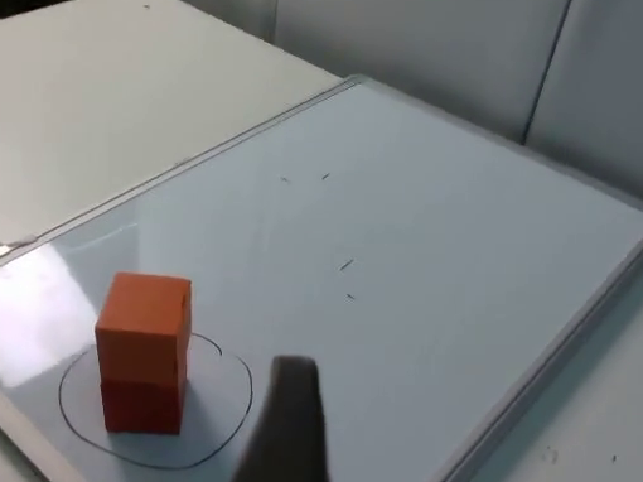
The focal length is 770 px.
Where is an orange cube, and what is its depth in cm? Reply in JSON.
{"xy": [144, 316], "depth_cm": 46.6}
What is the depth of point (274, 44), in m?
1.098
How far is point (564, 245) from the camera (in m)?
0.699
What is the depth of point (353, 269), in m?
0.659
